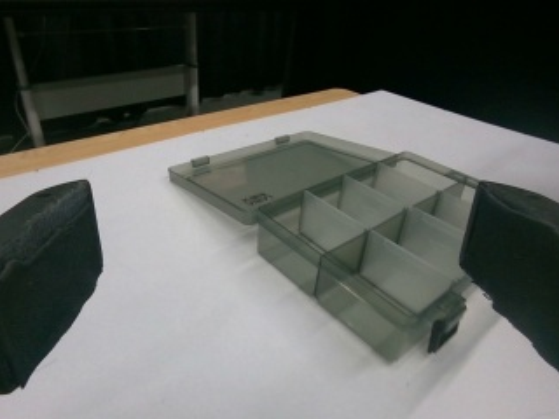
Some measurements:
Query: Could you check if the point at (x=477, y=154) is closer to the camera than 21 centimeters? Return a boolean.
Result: false
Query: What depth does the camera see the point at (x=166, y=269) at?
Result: 27 centimeters
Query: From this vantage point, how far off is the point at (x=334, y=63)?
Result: 140 centimeters
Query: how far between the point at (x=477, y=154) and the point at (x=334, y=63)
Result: 100 centimeters
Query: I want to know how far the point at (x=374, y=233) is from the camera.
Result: 26 centimeters
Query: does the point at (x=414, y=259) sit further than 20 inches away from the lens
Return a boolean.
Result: false
